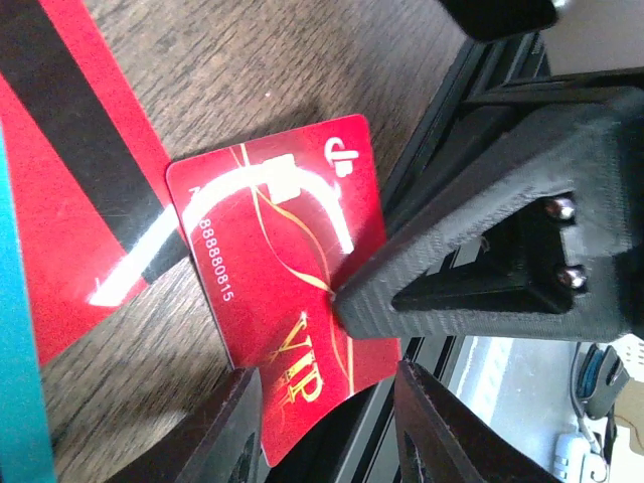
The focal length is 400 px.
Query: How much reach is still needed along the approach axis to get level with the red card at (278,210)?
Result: around 2.0 centimeters
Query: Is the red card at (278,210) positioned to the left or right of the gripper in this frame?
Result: left
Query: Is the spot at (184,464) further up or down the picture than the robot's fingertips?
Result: down
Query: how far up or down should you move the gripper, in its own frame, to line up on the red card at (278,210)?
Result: up 3.8 centimeters
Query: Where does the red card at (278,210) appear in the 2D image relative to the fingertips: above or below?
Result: above
